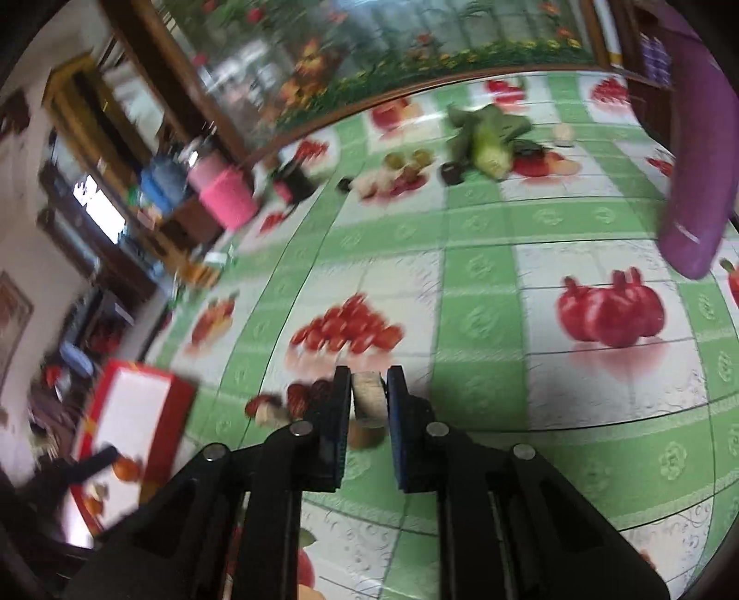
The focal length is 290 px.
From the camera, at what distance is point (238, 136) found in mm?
1170

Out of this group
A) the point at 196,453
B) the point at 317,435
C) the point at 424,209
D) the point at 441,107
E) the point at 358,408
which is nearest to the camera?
the point at 317,435

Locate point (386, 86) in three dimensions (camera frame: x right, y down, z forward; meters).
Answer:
(0.083, -0.905, 0.924)

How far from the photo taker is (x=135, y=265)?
276.3 centimetres

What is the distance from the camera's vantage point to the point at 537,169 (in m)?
0.244

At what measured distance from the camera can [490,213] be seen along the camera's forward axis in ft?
0.752

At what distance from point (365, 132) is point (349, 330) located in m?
0.392

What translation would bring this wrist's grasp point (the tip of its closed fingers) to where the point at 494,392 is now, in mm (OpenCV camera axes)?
(70, 12, 12)

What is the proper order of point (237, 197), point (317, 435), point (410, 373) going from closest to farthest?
point (317, 435) → point (410, 373) → point (237, 197)

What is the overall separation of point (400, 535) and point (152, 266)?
15.374 ft

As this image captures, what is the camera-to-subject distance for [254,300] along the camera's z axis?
0.296 m

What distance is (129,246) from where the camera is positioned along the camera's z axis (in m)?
3.016

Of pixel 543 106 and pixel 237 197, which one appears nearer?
pixel 543 106

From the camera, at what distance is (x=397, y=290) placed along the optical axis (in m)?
0.217

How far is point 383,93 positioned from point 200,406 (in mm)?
1229

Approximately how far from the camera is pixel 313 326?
230 mm

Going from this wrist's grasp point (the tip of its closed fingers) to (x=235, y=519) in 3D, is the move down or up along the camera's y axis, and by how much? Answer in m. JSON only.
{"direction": "down", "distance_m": 0.021}

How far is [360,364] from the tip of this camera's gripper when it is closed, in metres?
0.060

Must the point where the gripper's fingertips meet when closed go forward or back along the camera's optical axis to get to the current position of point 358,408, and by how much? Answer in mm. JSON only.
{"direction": "back", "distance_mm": 20}

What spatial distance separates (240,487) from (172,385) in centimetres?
22.0

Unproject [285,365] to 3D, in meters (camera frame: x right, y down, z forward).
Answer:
(-0.064, 0.048, 0.217)

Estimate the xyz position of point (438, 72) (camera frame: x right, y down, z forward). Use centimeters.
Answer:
(28.2, -91.5, 81.7)

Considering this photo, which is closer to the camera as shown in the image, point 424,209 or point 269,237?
point 424,209

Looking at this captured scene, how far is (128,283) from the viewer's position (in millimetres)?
2683

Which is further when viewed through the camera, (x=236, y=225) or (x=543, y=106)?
(x=236, y=225)

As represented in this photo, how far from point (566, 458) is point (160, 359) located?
455 millimetres

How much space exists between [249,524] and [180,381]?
0.249m
